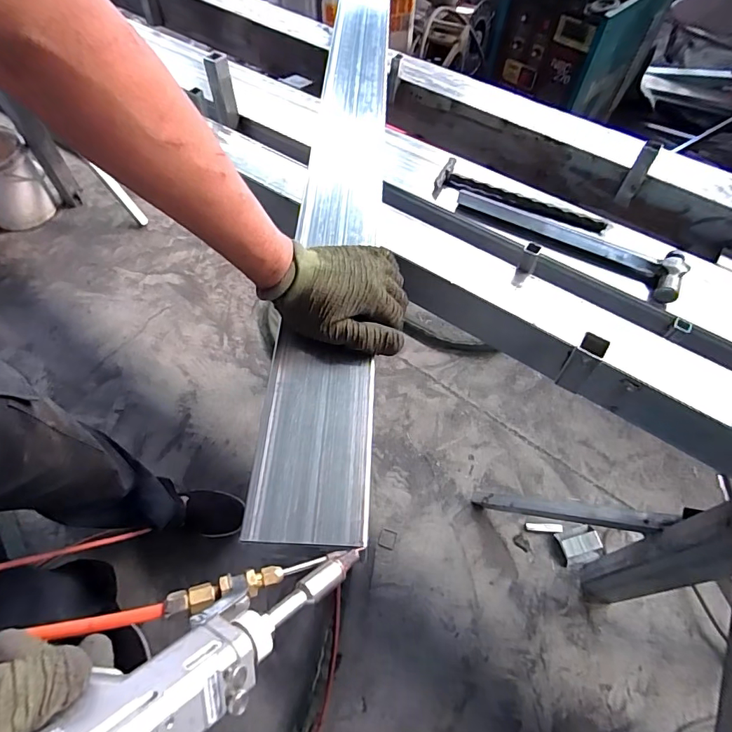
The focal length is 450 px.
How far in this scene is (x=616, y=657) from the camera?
3.241 feet

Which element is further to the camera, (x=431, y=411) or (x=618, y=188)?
(x=431, y=411)

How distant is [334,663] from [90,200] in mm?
1801

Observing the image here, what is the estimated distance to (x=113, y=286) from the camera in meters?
1.521

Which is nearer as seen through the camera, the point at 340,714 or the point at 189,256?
the point at 340,714

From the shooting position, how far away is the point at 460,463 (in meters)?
1.224

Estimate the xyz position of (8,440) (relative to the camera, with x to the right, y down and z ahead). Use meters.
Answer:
(-0.455, 0.095, 0.572)

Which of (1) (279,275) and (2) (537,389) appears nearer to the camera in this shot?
(1) (279,275)

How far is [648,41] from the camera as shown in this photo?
163.9 centimetres

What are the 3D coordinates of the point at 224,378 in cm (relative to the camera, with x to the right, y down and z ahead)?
(-42.7, 3.7, 135.4)

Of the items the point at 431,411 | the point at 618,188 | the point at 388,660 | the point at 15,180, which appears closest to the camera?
the point at 618,188

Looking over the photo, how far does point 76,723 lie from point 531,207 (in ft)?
2.548

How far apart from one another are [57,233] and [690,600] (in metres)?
2.244

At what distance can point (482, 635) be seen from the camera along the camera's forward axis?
39.85 inches

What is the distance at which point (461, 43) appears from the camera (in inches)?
68.69

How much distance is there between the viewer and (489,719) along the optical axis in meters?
0.937

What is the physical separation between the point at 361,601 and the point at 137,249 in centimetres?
138.5

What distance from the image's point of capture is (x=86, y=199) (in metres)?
1.742

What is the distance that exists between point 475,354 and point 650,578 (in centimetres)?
74.0

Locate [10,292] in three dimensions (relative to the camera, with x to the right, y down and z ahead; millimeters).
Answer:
(-1192, -245, 1508)

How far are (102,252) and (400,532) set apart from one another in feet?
4.613

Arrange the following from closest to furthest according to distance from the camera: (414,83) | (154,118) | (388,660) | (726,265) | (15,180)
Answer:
(154,118), (726,265), (414,83), (388,660), (15,180)

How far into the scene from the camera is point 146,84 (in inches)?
11.09
